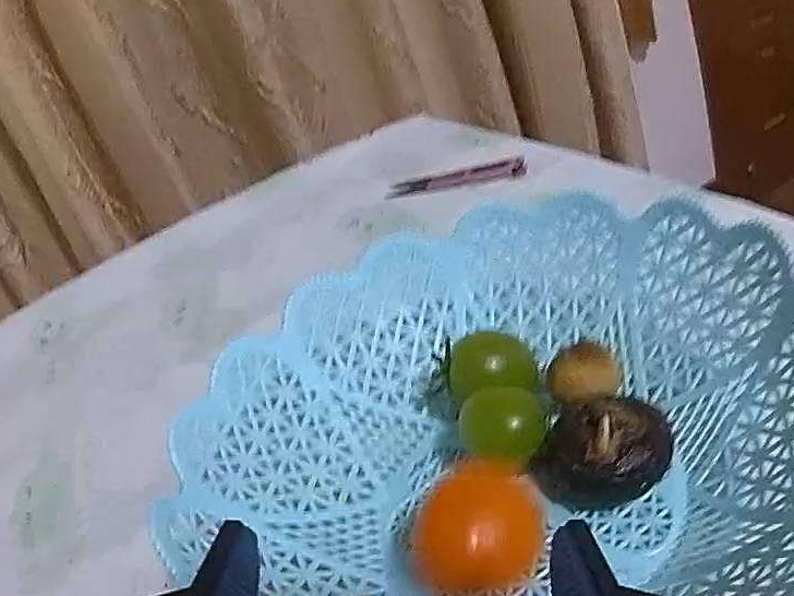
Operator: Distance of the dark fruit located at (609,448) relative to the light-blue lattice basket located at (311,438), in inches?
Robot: 4.3 inches.
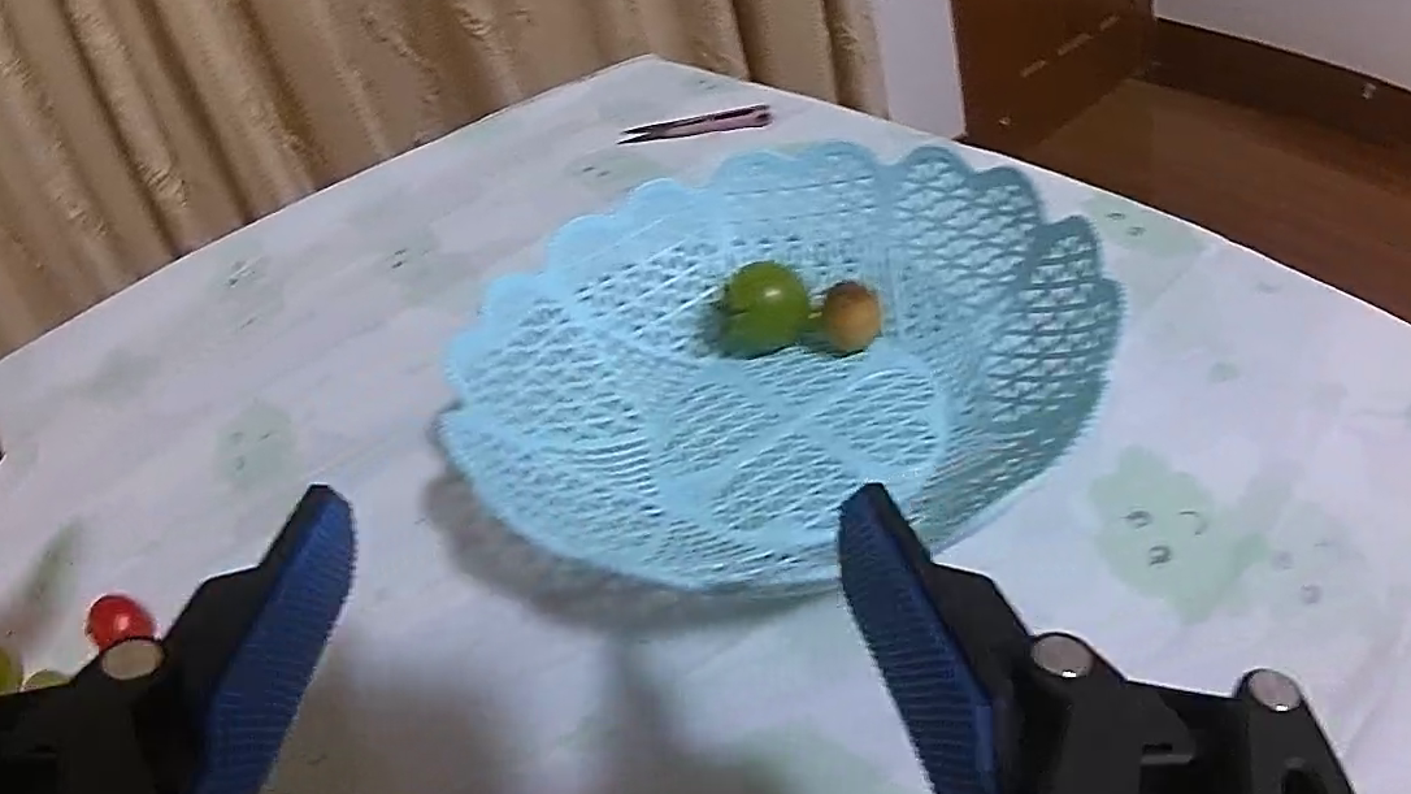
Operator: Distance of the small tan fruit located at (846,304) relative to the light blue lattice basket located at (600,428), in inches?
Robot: 3.9 inches.
